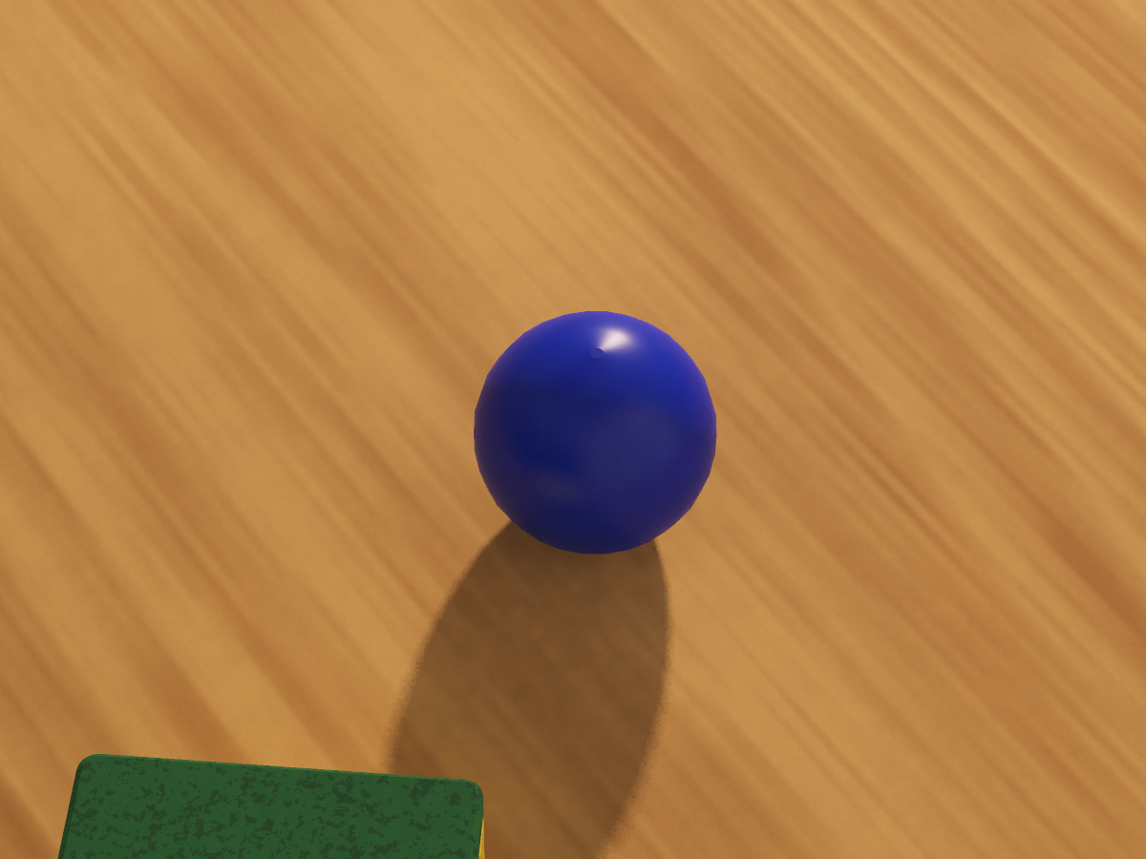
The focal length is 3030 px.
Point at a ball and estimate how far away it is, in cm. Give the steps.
Location: (595, 432)
Opposite edges: (594, 311), (594, 553)
Apparent size = 553 - 311 = 242 px
True size: about 3.9 cm
Distance = focal length * true size / apparent size = 3030 * 3.9 / 242 = 48.8 cm
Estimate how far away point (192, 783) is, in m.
0.434
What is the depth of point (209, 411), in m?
0.523
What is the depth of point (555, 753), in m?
0.480
